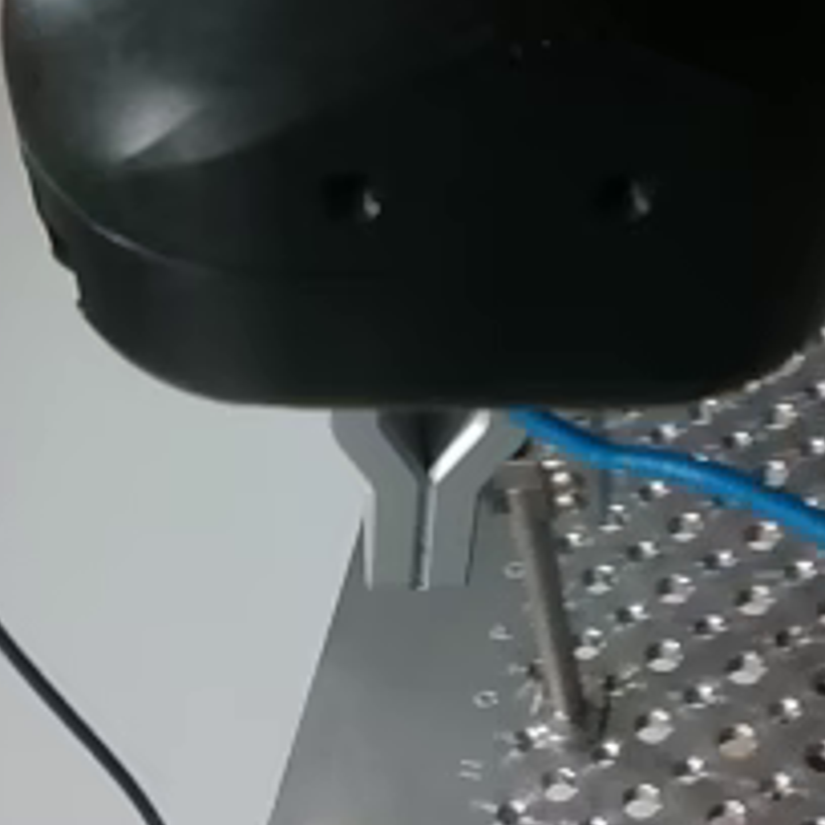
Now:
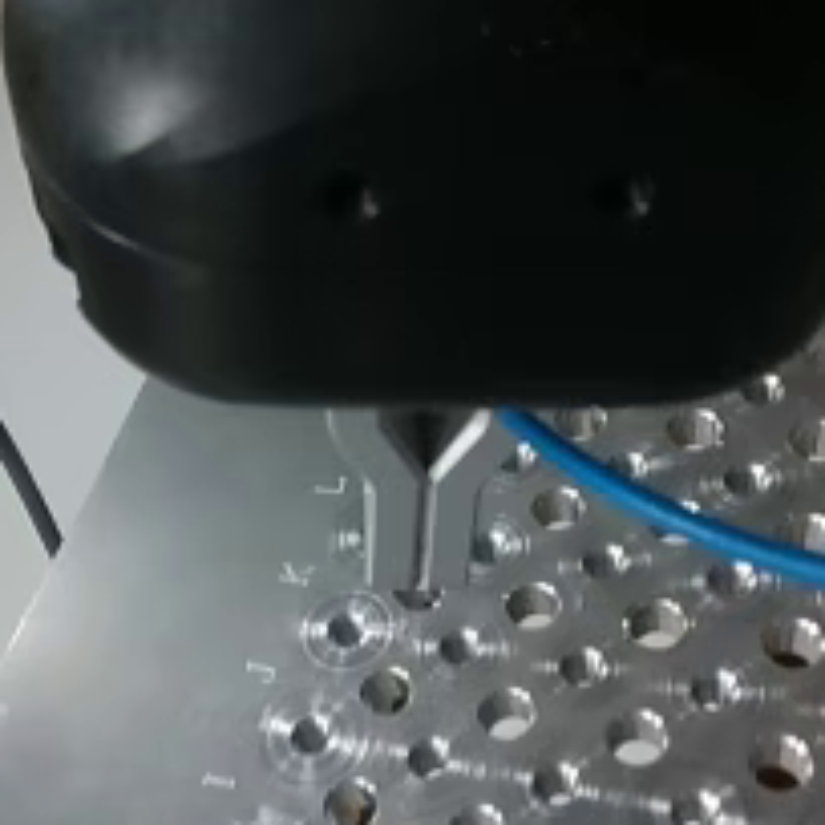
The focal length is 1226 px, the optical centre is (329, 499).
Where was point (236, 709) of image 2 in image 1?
out of view
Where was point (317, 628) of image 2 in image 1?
out of view
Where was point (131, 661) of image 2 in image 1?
out of view
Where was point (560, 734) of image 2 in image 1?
out of view
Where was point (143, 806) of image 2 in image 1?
out of view
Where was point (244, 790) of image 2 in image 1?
out of view
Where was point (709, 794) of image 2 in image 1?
out of view
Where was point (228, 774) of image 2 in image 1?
out of view
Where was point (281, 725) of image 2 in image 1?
out of view
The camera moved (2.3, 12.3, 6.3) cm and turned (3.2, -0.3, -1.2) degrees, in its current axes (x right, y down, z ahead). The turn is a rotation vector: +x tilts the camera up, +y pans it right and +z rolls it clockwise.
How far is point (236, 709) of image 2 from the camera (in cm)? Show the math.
In image 1: out of view, so can't triangulate
Estimated depth ≈ 20.7 cm
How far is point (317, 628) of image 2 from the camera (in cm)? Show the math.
In image 1: out of view, so can't triangulate
Estimated depth ≈ 21.2 cm
